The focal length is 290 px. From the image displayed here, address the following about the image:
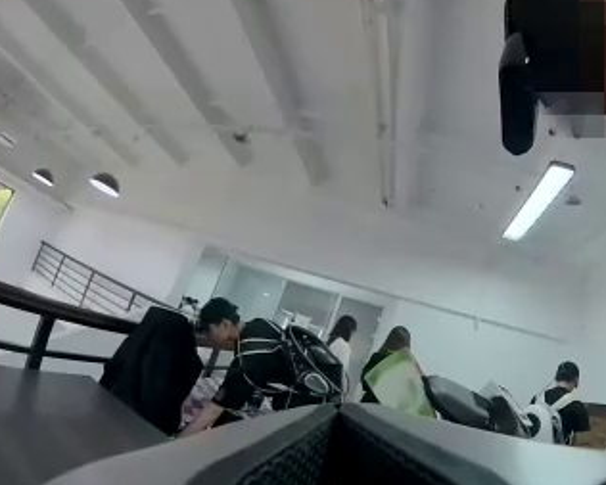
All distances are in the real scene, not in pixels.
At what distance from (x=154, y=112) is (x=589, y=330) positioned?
22.105 feet

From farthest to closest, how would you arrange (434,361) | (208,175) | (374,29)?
(208,175) > (434,361) > (374,29)

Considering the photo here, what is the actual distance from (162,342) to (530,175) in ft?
10.846

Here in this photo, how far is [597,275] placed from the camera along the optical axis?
2468 mm

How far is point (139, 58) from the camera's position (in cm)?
321.5

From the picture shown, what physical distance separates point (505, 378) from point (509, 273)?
1330 mm

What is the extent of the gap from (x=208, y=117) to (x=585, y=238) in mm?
5129

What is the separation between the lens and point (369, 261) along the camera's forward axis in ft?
12.710

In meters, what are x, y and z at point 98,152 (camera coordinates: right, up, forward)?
(-4.482, 1.998, 5.701)

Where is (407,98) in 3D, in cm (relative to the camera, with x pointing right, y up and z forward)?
(84.2, 121.4, 219.9)

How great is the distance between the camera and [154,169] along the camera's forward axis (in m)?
5.681

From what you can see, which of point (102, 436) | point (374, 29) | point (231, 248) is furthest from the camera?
point (231, 248)

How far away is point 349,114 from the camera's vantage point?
3026 mm

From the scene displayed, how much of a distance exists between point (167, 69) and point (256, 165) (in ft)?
6.618

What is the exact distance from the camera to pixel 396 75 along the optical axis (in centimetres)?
204.7

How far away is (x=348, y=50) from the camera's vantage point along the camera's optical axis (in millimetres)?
2326

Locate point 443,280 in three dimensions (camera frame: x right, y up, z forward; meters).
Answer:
(1.793, -0.481, 3.413)

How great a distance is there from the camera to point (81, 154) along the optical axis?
5.818 meters

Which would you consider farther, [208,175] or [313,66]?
[208,175]

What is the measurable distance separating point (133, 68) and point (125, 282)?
3621 millimetres

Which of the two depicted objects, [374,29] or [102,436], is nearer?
[102,436]

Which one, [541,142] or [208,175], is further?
[208,175]

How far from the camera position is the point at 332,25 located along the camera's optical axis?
2.154 metres
